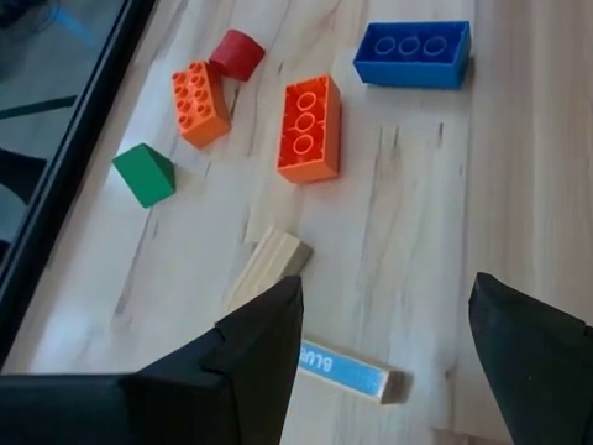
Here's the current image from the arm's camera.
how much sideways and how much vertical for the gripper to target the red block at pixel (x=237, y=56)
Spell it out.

nine centimetres left, then seven centimetres up

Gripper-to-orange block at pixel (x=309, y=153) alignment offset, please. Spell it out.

three centimetres left, then one centimetre up

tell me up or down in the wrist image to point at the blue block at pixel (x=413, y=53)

up

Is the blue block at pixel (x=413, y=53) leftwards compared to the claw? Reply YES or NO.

NO

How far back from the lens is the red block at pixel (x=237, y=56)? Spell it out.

thirty centimetres

